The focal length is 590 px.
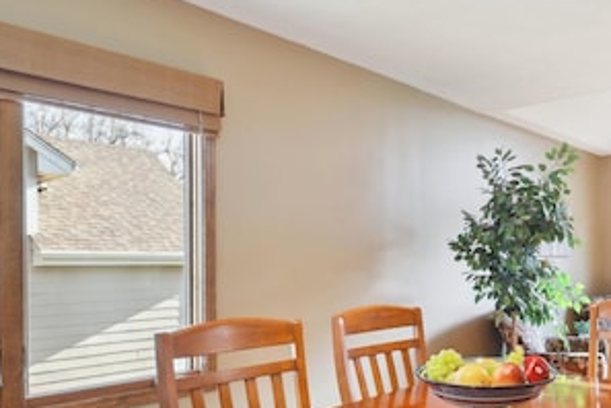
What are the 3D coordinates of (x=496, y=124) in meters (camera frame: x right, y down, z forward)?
(1.54, -0.63, 4.55)

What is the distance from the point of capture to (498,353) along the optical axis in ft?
14.1

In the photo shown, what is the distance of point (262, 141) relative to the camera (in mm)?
3033

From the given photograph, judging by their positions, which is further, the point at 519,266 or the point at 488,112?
the point at 488,112

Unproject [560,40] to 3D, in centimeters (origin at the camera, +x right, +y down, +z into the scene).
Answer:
(129, -83, 285)

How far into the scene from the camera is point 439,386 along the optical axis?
4.36 ft

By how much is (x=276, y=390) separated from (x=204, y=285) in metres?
1.09

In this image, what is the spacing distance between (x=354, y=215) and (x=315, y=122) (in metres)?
0.56

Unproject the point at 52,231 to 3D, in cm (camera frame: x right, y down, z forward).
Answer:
(-93, 12, 249)

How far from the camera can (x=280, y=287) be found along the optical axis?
303 centimetres

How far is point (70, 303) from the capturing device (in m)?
2.52

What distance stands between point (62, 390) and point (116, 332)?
297mm

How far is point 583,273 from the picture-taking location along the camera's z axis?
18.9 ft

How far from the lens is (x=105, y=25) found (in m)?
2.60

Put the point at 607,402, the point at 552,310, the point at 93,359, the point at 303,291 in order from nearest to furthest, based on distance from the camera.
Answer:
the point at 607,402, the point at 93,359, the point at 303,291, the point at 552,310

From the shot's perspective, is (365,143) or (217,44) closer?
(217,44)

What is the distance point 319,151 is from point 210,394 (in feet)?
4.45

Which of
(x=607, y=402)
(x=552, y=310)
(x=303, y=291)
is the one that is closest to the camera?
(x=607, y=402)

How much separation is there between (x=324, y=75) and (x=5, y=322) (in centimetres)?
190

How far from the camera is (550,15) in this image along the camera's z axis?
2.59 metres

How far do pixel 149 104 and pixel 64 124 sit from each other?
0.32 meters

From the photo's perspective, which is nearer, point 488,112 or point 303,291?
point 303,291

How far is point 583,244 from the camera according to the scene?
577 cm
